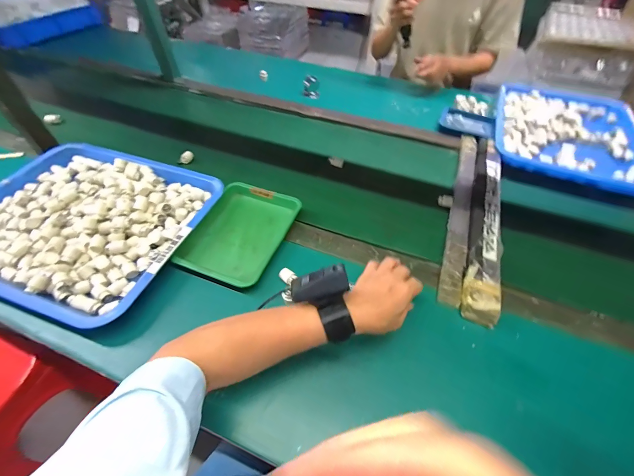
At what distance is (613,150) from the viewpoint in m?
0.73

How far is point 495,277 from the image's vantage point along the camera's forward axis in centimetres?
47.4

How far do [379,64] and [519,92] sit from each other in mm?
1441

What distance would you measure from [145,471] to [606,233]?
3.431 ft

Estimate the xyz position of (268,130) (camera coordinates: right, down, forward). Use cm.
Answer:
(-13.6, -30.3, 81.9)

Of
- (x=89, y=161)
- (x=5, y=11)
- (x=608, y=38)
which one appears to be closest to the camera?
(x=89, y=161)

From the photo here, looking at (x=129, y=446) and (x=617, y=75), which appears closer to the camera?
(x=129, y=446)

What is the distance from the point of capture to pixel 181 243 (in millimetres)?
509

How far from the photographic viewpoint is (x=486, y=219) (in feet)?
1.80

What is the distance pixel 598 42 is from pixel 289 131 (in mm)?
1942

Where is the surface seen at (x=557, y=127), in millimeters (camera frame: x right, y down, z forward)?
(634, -291, 763)

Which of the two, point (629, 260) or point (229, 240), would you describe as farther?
point (629, 260)

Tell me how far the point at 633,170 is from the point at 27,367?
1.51 meters

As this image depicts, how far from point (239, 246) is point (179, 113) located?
2.846 feet

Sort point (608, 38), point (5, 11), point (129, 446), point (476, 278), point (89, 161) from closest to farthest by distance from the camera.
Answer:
point (129, 446) < point (476, 278) < point (89, 161) < point (5, 11) < point (608, 38)

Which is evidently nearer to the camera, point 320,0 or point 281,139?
point 281,139

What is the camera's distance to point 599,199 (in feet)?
2.54

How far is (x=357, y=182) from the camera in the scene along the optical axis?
0.78 metres

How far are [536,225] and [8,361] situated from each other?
149.5 cm

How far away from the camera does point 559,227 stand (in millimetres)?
860

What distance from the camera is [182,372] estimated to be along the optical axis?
286mm

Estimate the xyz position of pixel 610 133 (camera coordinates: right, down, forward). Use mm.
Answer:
(773, -274, 764)

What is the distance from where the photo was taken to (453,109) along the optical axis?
0.86 metres
